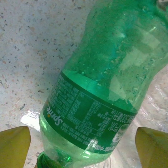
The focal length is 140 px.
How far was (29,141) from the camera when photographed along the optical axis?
0.307 feet

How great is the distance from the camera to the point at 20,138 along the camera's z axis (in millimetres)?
80

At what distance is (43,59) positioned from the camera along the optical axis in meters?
0.126

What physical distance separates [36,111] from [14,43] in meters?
0.066

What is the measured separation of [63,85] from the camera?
84 mm

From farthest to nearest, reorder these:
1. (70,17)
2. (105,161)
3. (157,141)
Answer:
(105,161), (70,17), (157,141)

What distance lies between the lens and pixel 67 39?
124mm

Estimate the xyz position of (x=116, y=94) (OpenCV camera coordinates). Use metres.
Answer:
(0.019, 0.006, 0.079)

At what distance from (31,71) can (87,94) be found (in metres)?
0.073

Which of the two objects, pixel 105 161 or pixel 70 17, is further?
pixel 105 161

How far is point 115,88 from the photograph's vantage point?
0.261 feet

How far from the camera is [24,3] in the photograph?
0.115 m

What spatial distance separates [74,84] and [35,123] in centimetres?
8.3

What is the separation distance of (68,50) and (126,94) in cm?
6.9

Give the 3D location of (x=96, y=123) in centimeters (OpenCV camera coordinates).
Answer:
(0.7, 2.2, 7.8)

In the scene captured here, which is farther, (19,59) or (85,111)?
(19,59)

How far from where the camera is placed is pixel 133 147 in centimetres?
15.2
